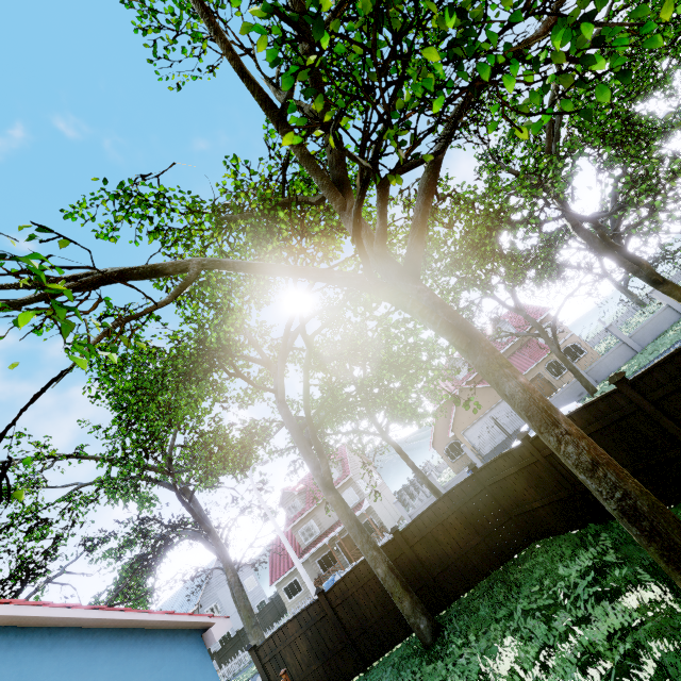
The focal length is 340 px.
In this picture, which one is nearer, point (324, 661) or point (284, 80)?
point (284, 80)

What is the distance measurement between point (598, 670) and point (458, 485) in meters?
5.60

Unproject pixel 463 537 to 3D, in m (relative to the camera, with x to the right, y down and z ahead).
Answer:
(3.79, 6.09, 10.51)

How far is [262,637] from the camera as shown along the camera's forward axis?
24.7m

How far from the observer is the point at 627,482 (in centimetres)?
395

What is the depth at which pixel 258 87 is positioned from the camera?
5.86m

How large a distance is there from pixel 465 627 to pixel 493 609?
35.1 inches

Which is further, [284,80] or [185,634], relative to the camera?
[185,634]

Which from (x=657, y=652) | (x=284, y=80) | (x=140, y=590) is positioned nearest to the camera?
(x=284, y=80)

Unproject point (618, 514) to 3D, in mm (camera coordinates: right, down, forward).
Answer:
(3218, 2012, 3938)

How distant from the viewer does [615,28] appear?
238cm

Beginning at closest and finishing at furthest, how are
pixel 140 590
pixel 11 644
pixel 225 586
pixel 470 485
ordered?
pixel 11 644, pixel 470 485, pixel 140 590, pixel 225 586

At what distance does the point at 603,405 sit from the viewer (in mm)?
7246

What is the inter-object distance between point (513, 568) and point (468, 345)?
813cm

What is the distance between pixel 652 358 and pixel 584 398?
4.81 meters

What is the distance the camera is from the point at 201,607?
3441 cm

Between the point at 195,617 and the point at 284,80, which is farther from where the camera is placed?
the point at 195,617

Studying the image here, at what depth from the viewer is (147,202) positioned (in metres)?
6.86

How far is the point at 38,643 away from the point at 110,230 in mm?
7664

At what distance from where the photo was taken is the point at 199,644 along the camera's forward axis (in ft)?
25.3

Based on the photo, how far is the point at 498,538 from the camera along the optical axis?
10203 mm

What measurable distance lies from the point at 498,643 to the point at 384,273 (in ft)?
25.9

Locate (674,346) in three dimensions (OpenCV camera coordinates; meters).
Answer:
(18.02, 0.32, 18.39)
